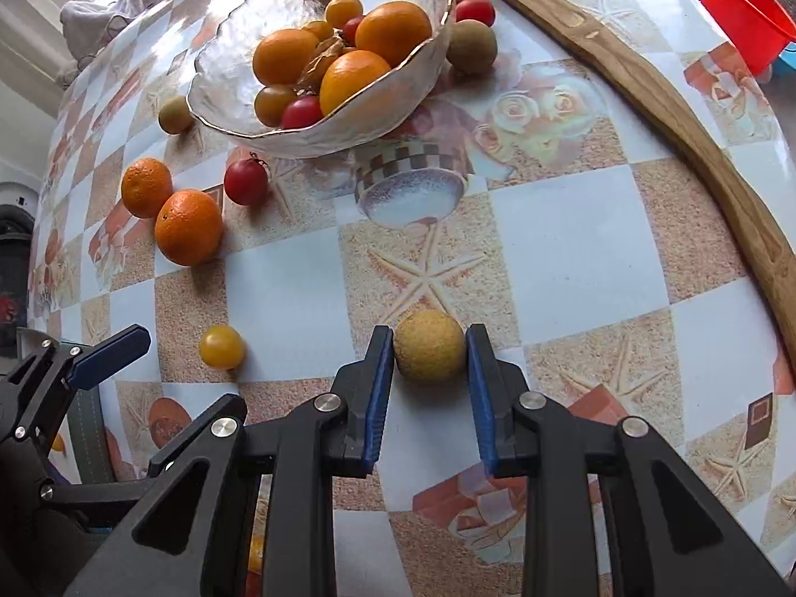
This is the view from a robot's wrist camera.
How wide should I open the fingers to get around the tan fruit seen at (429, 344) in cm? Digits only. 2.3
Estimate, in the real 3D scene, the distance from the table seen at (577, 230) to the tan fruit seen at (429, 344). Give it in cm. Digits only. 7.5
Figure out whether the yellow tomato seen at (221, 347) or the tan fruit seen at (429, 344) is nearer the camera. tan fruit
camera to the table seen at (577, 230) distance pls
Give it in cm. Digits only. 13.0
